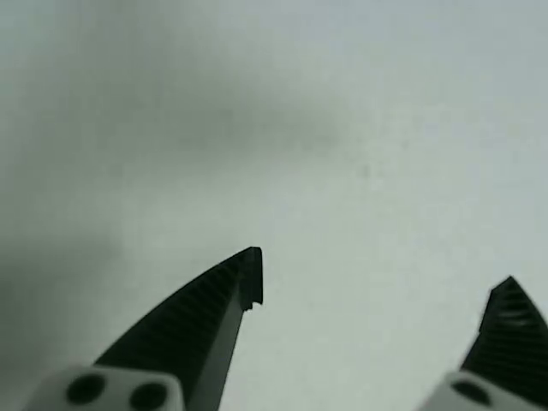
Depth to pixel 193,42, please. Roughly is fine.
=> 18 cm
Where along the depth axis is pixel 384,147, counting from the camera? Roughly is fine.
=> 20 cm
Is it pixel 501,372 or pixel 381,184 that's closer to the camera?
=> Pixel 501,372
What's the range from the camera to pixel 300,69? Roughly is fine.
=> 19 cm
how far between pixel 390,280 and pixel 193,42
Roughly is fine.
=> 15 cm
